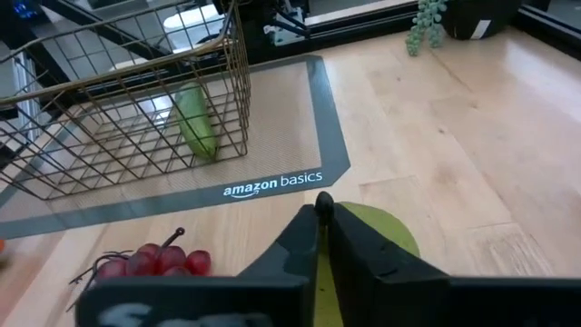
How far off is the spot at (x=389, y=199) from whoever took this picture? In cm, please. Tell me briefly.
Measured from the camera, the spot at (x=389, y=199) is 22.6 centimeters away.
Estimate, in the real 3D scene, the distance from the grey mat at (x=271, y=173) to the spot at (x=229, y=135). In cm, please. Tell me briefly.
The grey mat at (x=271, y=173) and the spot at (x=229, y=135) are 7.1 centimeters apart.
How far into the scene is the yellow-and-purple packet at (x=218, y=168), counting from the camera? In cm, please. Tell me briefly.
The camera can't see the yellow-and-purple packet from here.
